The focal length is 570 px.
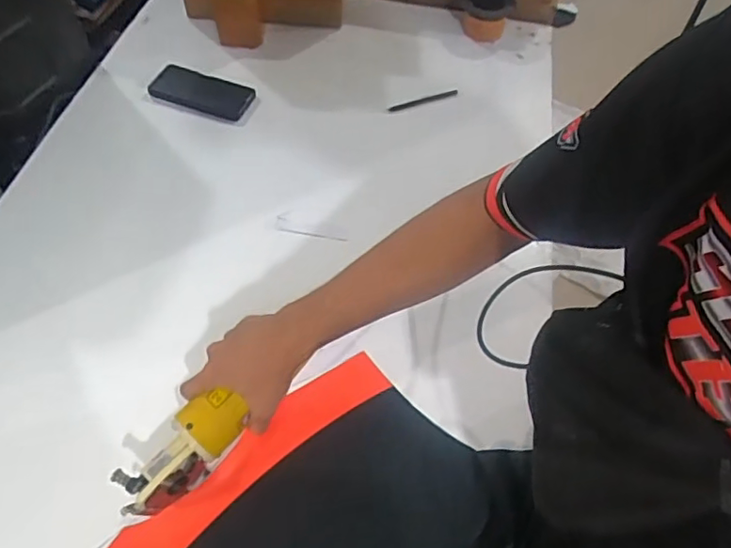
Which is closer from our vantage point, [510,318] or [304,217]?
[510,318]

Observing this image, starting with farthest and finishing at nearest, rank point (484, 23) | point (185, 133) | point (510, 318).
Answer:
point (484, 23) > point (185, 133) > point (510, 318)

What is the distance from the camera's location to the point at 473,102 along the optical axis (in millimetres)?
1035

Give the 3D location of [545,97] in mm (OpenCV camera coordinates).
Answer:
(331, -325, 1045)

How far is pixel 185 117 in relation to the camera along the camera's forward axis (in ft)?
3.165

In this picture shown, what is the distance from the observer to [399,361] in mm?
714

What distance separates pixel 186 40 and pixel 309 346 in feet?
2.495

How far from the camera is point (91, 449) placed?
0.640 meters

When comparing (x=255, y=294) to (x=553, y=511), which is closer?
(x=553, y=511)

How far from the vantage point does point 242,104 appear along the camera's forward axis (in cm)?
98.4

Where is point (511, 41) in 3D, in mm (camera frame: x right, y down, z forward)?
(284, -452, 1109)

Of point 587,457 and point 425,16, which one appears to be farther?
point 425,16

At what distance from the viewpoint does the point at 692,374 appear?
11.61 inches

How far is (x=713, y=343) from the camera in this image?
0.278 metres

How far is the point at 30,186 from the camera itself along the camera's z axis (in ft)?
3.114

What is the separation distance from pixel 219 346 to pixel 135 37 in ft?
2.438

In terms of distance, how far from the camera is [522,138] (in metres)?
1.017

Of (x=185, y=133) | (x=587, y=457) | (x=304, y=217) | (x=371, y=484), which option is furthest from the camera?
(x=185, y=133)

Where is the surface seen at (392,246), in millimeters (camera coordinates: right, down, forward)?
(26, -25, 537)

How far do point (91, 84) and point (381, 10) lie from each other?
1.812ft

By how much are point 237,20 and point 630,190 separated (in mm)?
908

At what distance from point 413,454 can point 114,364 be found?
37.7cm

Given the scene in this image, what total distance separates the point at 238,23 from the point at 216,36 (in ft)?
0.214
